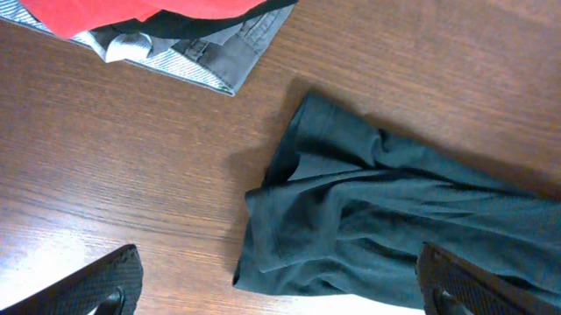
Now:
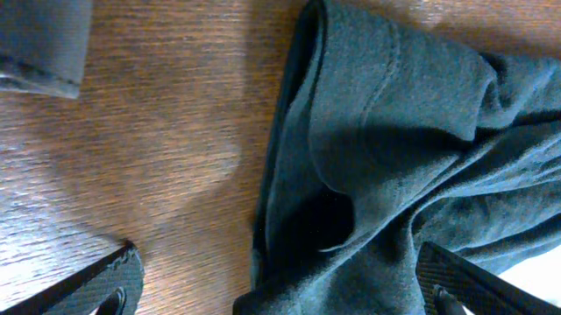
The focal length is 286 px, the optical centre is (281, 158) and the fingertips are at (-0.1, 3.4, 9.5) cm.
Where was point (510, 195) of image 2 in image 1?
[413, 223]
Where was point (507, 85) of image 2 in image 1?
[387, 144]
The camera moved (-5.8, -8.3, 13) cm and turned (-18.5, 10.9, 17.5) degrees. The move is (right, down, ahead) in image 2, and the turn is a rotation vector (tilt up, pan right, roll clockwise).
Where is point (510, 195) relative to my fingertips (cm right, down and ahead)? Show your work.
Match in image 1: (413, 223)
Lens distortion: small
Corrected for the turn = (413, 223) rotated by (18.5, -10.9, -17.5) degrees = (351, 98)
Shift in x = 351 - 510 = -159 px
Pixels from centre = 351 - 281 = 70 px
Depth = (focal length · move right - pixels from centre · move ahead) / shift = (286 · (-5.8) - 70 · 13) / (-159) = (-1658.8 - 910) / (-159) = -2568.8 / (-159) = 16.2 cm
Right of the camera ≈ 13.2 cm
Down from the camera ≈ 2.2 cm
Offset = (right, down, depth) - fingertips = (13.2, 2.2, 16.2) - (-0.1, 3.4, 9.5) = (13.3, -1.2, 6.7) cm
Would closing now pinch that exact spot? no
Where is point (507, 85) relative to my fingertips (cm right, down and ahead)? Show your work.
Match in image 1: (387, 144)
Lens distortion: small
Corrected for the turn = (387, 144) rotated by (18.5, -10.9, -17.5) degrees = (312, 26)
Shift in x = 312 - 507 = -195 px
Pixels from centre = 312 - 281 = 31 px
Depth = (focal length · move right - pixels from centre · move ahead) / shift = (286 · (-5.8) - 31 · 13) / (-195) = (-1658.8 - 403) / (-195) = -2061.8 / (-195) = 10.6 cm
Right of the camera = (x - centre x) · depth / focal length = (507 - 281) · 10.6 / 286 = 8.4 cm
Down from the camera = (y - centre y) · depth / focal length = (85 - 158) · 10.6 / 286 = -2.7 cm
Offset = (right, down, depth) - fingertips = (8.4, -2.7, 10.6) - (-0.1, 3.4, 9.5) = (8.5, -6.1, 1.1) cm
Would closing now pinch that exact spot? no
